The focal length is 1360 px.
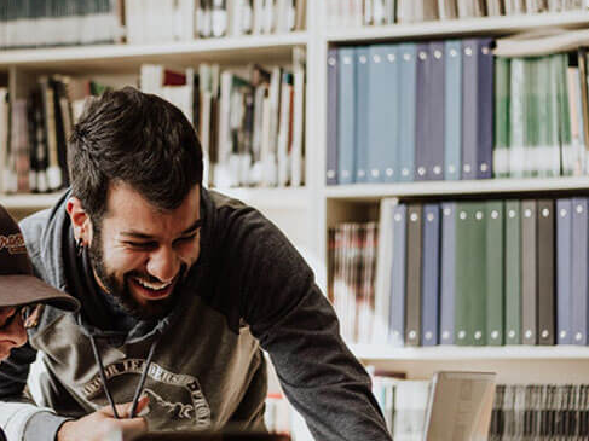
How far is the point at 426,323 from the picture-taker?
11.0 feet

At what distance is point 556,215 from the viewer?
10.9 feet

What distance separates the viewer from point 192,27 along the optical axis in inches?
140

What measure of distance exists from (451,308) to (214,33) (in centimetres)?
94

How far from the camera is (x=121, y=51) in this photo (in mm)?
3561

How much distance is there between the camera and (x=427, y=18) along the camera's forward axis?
3.43m

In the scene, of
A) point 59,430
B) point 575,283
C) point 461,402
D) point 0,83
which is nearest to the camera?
point 461,402

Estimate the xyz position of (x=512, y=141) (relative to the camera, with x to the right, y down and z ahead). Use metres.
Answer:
(0.52, -0.19, 3.36)

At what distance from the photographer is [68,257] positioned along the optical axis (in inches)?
90.2

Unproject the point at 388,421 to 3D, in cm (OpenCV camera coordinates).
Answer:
(23, 49, 332)

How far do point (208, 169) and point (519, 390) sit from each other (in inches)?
37.4

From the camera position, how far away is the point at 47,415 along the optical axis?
2156mm

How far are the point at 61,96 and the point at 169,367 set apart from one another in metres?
1.51

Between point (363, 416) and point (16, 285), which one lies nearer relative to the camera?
point (16, 285)

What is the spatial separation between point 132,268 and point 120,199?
117 mm

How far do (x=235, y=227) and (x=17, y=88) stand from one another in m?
1.60

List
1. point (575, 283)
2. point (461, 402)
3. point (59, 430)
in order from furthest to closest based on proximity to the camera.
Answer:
point (575, 283), point (59, 430), point (461, 402)

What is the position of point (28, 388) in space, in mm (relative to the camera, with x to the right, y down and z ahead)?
(-518, 329, 2611)

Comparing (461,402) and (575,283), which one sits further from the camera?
(575,283)

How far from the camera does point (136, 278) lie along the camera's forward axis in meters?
2.19

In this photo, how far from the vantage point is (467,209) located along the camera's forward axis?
3.36 metres

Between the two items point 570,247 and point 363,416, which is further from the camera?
point 570,247

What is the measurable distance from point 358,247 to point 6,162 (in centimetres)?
100
